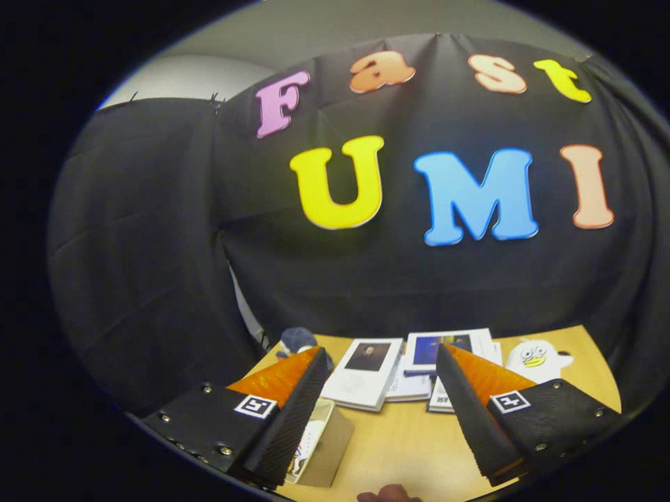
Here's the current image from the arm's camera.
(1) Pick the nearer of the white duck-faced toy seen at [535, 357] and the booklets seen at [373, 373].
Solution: the white duck-faced toy
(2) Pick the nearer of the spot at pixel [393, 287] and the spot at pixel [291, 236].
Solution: the spot at pixel [393, 287]
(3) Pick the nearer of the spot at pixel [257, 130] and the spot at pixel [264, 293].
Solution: the spot at pixel [257, 130]
